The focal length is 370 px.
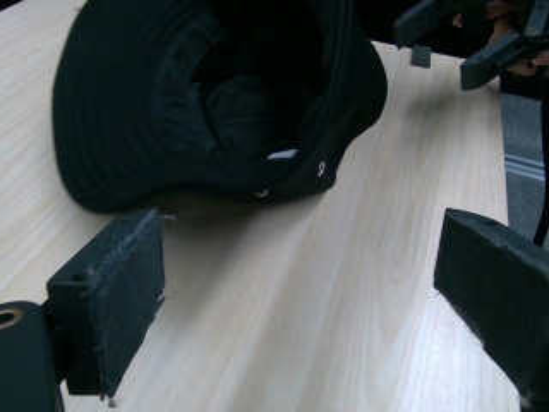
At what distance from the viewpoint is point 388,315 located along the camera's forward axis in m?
0.222

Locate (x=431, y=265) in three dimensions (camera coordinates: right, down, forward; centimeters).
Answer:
(10.3, 3.9, 24.6)

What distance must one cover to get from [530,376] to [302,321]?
0.155 metres

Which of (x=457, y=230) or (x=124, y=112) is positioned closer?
(x=457, y=230)

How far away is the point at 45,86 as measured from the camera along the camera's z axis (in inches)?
13.92

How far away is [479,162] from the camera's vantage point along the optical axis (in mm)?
314

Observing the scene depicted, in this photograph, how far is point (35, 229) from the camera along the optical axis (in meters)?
0.247

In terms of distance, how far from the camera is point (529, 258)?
70mm

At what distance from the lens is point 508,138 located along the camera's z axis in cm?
139.1

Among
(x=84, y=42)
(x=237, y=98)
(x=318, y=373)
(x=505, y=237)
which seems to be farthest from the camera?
(x=237, y=98)

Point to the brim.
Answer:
[282,175]

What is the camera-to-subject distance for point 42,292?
0.717ft

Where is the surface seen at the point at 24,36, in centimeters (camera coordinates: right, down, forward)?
(-28.2, -19.1, 41.3)

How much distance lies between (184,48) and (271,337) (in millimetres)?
240

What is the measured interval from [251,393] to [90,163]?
173 millimetres

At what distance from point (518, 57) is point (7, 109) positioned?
1.360 ft

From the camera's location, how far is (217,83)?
1.152 feet

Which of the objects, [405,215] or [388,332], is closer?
[388,332]
